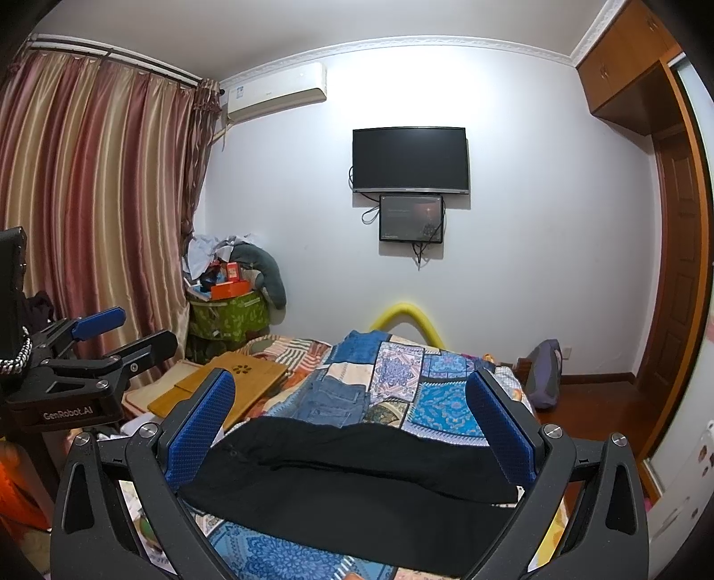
Q: Give the depth of the point at (191,321) relative to the camera. [feet]
A: 5.6
Q: Along the viewing direction, how far away is the wooden lap tray at (257,377) in feet?
A: 3.2
Q: Please compute the straight-line distance between the wooden lap tray at (257,377) and the point at (398,407). [feet]
A: 1.8
Q: Let me know the depth of the point at (524,139). [feet]
A: 4.2
Q: The point at (505,353) is how far from the camera in feet?
A: 5.3
Q: Ranking the point at (432,480) and the point at (403,306) by distance from the camera, which comes out farther?
A: point at (403,306)
